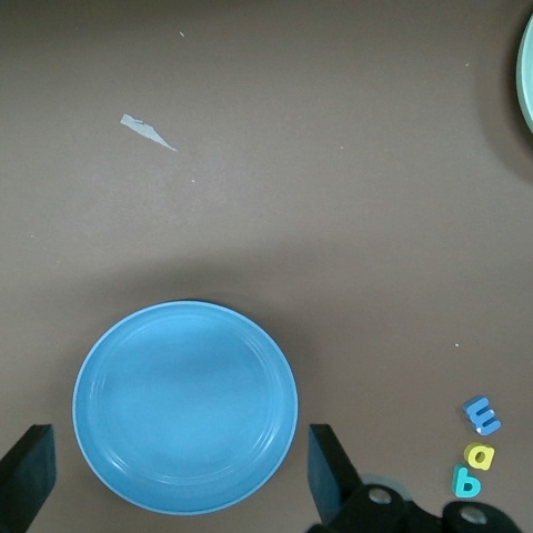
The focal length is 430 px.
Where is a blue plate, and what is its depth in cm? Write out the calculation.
Position in the image: (185, 396)
Endpoints: (73, 408), (297, 408)
Size in the image = 297 - 73 = 224 px
Physical size ~ 19.6 cm
Distance = focal length * physical size / size in the image = 430 * 19.6 / 224 = 37.6 cm
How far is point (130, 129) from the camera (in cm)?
37.5
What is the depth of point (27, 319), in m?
0.387
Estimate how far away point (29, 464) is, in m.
0.128
